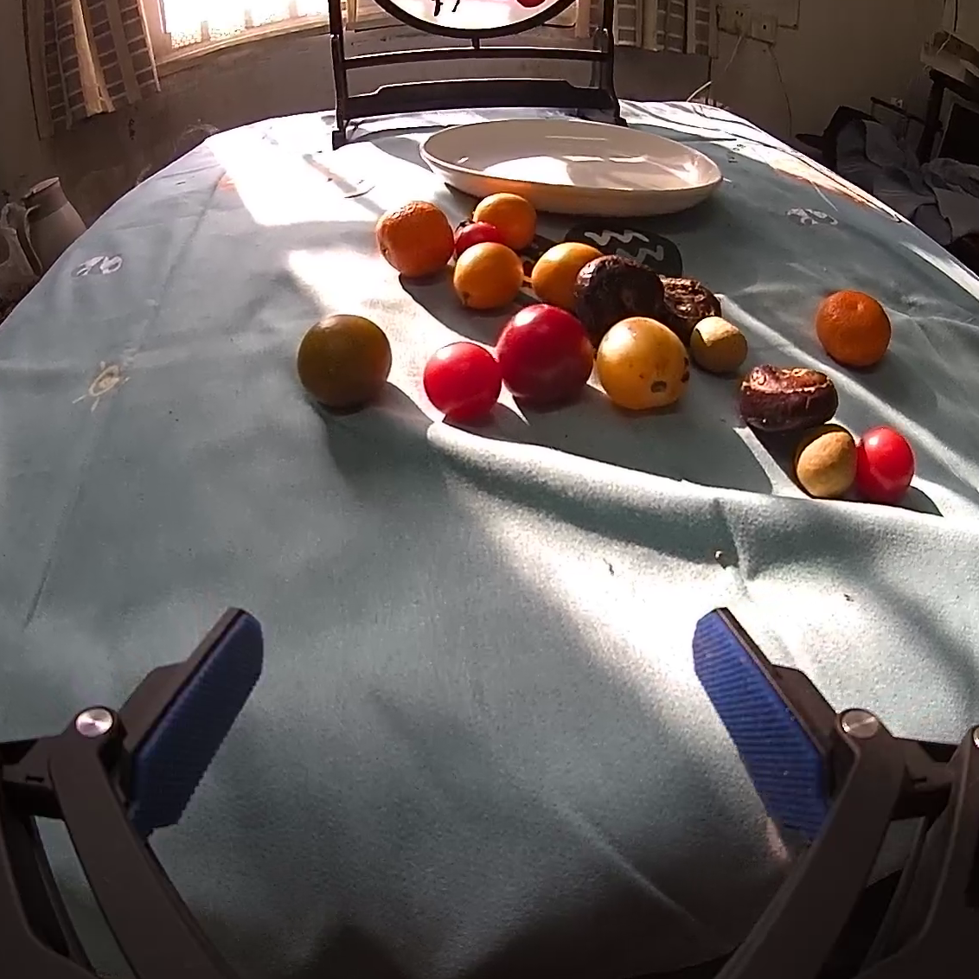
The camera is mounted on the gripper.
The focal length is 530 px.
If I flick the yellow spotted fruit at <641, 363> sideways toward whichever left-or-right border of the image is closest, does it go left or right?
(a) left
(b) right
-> b
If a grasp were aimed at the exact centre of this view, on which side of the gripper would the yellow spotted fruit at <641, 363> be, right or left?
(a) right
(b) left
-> a
